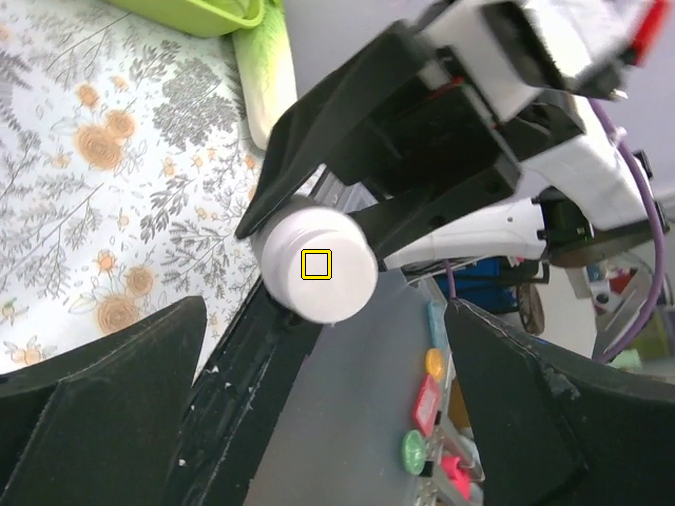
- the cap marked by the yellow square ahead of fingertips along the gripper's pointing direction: 2.4 cm.
